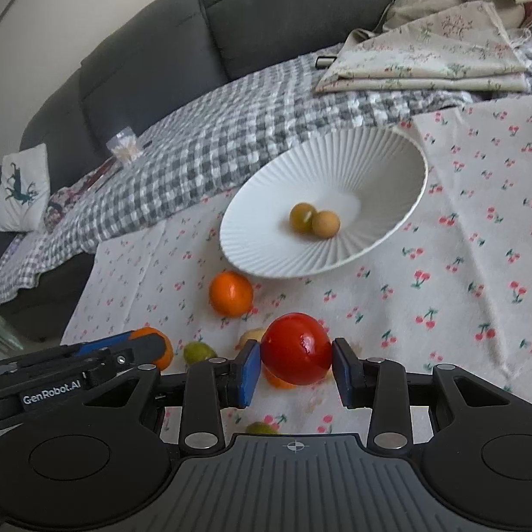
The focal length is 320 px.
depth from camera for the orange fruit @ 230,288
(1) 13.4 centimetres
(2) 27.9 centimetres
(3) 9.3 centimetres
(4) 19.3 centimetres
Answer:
(2)
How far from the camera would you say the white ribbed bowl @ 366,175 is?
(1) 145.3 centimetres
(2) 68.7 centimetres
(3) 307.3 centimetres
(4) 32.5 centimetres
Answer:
(4)
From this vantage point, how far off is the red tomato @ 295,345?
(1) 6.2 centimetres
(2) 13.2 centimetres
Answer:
(2)
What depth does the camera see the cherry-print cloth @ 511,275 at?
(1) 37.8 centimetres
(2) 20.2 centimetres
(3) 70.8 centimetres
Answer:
(2)
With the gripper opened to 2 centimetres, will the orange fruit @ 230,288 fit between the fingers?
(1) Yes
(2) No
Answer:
(2)
